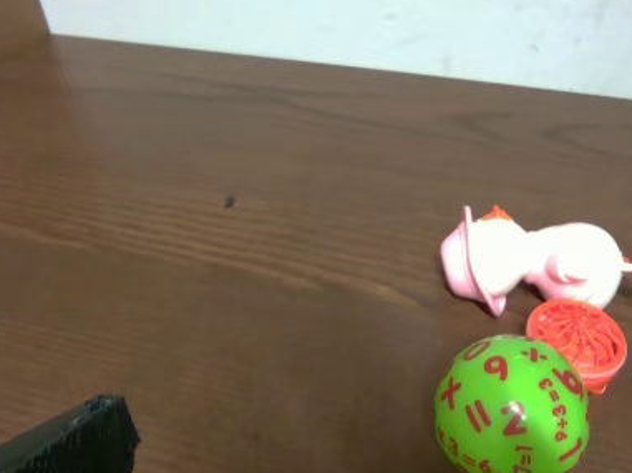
### Tell me the sideways offset of the green number ball @ [511, 394] relative to the end effector.
The TCP must translate sideways to align with the green number ball @ [511, 394], by 51 mm right.

### In this image, is the pink-white duck toy @ [566, 258] less than 100 mm from the tips of the fingers?
no

### How much reach is still needed along the approach axis to get level with the green number ball @ [511, 394]?
Projected onto the approach axis, the distance from the fingertips to the green number ball @ [511, 394] comes to 89 mm.

